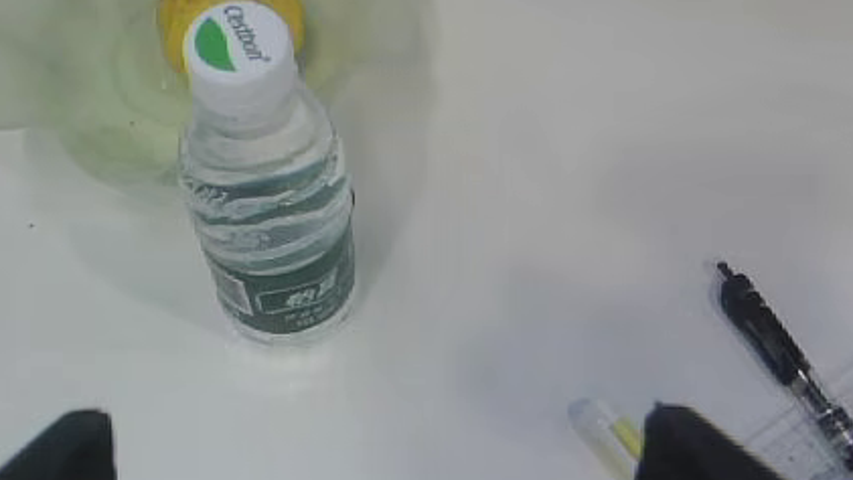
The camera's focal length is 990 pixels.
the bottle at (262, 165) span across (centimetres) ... 5.5
